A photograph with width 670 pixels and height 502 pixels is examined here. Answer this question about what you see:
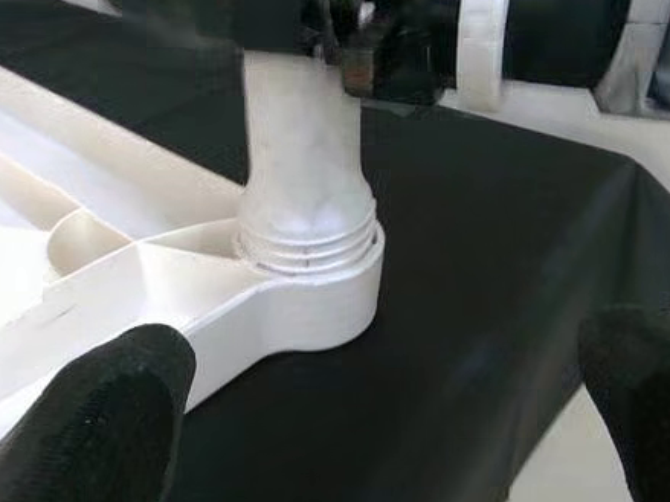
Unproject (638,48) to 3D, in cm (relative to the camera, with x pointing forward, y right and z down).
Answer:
(13.3, 6.6, -4.4)

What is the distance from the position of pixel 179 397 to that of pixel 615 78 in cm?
11.7

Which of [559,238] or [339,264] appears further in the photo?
[559,238]

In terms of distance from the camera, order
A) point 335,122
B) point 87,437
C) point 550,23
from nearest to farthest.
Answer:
point 87,437
point 550,23
point 335,122

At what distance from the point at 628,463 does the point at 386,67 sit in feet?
0.384

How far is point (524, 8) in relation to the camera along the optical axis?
0.449ft

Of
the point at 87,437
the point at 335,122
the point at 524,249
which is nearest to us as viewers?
the point at 87,437

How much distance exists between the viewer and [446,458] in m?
0.238

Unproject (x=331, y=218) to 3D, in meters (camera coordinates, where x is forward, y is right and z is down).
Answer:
(0.236, -0.001, -0.012)

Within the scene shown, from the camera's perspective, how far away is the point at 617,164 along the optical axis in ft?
1.320

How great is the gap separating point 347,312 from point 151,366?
180 millimetres

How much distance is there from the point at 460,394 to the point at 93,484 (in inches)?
8.19

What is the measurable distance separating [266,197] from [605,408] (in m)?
0.169

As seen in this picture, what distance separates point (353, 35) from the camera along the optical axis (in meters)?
0.159

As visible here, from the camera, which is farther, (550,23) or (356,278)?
(356,278)

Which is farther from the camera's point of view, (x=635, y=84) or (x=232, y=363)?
(x=232, y=363)

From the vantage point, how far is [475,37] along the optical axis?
0.145m

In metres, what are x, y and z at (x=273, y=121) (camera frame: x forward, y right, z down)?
(0.216, -0.021, -0.045)

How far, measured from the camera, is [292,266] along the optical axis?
0.244 m

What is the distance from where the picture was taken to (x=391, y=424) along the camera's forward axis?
23.7 centimetres

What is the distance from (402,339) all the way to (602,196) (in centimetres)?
18.3

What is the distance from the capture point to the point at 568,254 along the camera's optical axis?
0.333m

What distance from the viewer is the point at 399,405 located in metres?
0.243
